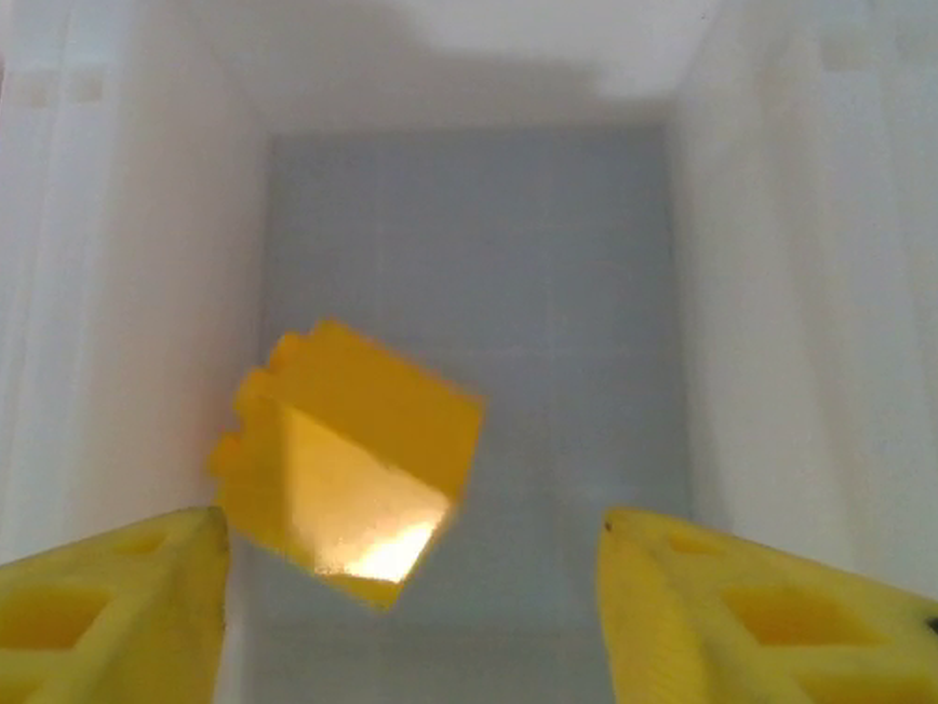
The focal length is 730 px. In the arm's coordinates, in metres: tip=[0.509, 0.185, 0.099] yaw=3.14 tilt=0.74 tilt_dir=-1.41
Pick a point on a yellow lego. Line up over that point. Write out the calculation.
Yellow lego: pixel (343, 472)
Spot straight below the gripper: (442, 525)
Gap right in the picture ≈ -0.017 m
Gap up in the picture ≈ 0.009 m
Picture right, in the arm's axes = (cos(yaw), sin(yaw)) = (cos(3.14), sin(3.14)) = (-1.000, 0.002)
Picture up, in the arm's axes = (-sin(yaw), cos(yaw)) = (-0.002, -1.000)
Move = gap right × picture right + gap up × picture up = -0.017 × (-1.000, 0.002) + 0.009 × (-0.002, -1.000) = (0.017, -0.009) m
New position = tip + move = (0.509, 0.185) + (0.017, -0.009) = (0.526, 0.176) m
Length of the move = √(0.017² + (-0.009)²) = 0.019 m
Lined up before the move (within 0.02 m)? 0.019 < 0.02, so yes
